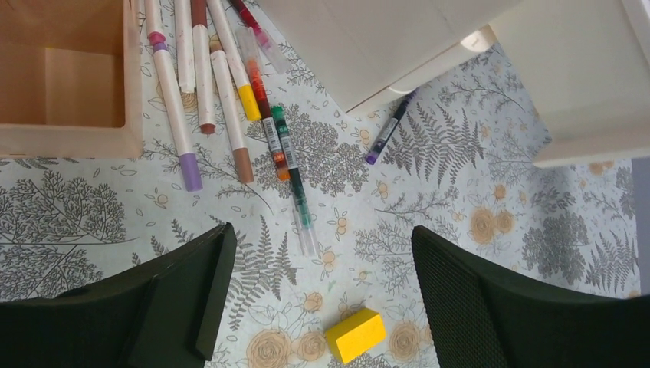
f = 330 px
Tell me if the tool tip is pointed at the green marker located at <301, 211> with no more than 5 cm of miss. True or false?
False.
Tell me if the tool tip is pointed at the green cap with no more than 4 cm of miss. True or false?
False.
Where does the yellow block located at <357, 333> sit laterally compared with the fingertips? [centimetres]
Right by 3.0 cm.
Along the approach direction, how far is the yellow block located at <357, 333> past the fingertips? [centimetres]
0.8 cm.
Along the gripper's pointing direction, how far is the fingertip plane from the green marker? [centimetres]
9.6 cm.
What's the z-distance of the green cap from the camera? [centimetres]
30.3 cm.
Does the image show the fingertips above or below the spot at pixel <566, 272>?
Above.
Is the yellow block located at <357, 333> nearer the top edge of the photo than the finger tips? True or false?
False.
